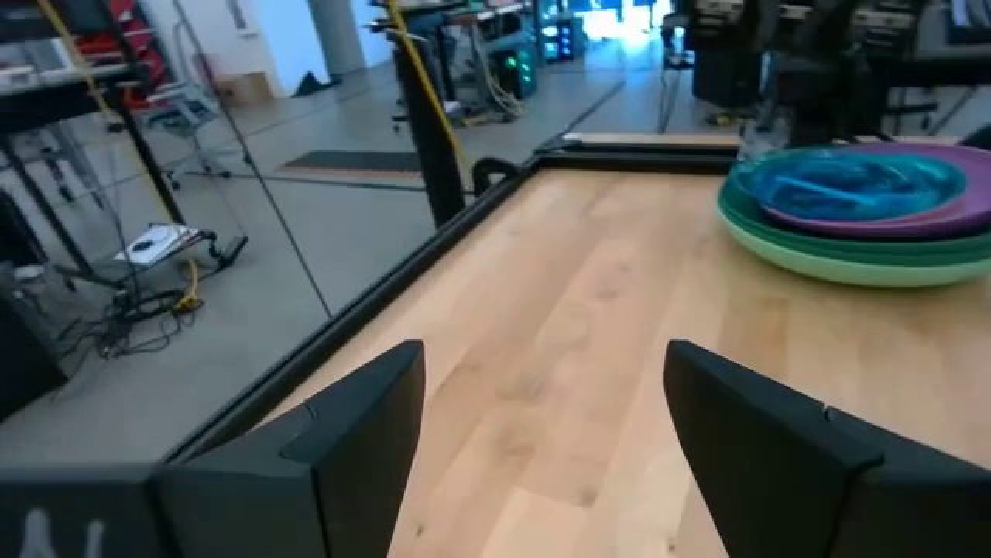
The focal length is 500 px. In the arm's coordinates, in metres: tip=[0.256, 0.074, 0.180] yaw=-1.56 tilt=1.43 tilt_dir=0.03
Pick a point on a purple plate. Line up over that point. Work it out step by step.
Purple plate: pixel (962, 216)
Where the gripper would land: below the picture
Error right in the picture ≈ 0.325 m
Error up in the picture ≈ 0.266 m
Picture right, in the arm's axes = (cos(yaw), sin(yaw)) = (cos(-1.56), sin(-1.56)) = (0.011, -1.000)
Picture up, in the arm's axes = (-sin(yaw), cos(yaw)) = (1.000, 0.011)
Move = error right × picture right + error up × picture up = 0.325 × (0.011, -1.000) + 0.266 × (1.000, 0.011) = (0.270, -0.322) m
New position = tip + move = (0.256, 0.074) + (0.270, -0.322) = (0.526, -0.248) m
Length of the move = √(0.270² + (-0.322)²) = 0.420 m
Lined up before moving (within 0.02 m)? 0.420 ≥ 0.02, so no
